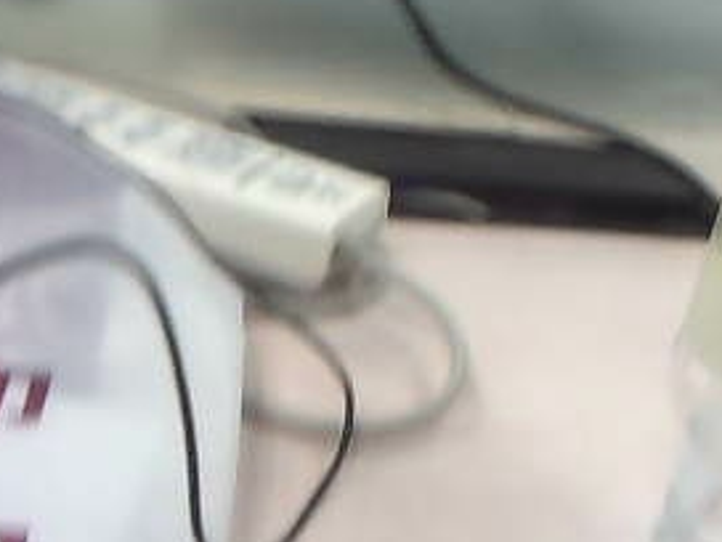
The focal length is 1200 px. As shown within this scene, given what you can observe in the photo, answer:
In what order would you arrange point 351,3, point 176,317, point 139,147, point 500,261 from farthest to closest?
point 351,3
point 500,261
point 139,147
point 176,317

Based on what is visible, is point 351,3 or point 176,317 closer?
point 176,317

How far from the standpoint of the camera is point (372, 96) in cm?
70.5

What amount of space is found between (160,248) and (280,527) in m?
0.105

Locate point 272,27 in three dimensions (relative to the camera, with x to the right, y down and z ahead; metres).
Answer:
(-0.050, -0.135, 0.672)

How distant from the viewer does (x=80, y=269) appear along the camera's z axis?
42.0 centimetres

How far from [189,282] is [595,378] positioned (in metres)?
0.169

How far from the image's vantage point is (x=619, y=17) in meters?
0.702

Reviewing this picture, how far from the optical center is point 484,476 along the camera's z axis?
424 mm

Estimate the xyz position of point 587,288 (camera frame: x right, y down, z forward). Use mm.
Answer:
(103, 9, 548)

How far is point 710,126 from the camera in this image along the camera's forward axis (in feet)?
2.469

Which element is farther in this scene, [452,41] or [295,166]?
[452,41]

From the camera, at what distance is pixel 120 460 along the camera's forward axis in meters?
0.361

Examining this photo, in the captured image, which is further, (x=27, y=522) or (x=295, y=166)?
(x=295, y=166)

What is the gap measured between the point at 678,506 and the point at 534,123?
38.2cm

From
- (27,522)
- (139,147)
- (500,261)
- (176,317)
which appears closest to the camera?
(27,522)

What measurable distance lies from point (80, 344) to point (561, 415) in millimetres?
177

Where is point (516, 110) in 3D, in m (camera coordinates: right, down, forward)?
(0.094, -0.097, 0.724)

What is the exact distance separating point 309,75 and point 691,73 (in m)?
0.239

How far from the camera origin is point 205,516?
0.356 metres

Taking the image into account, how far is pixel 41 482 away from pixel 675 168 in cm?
40.5

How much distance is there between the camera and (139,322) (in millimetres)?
407

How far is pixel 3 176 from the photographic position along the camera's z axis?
17.57 inches
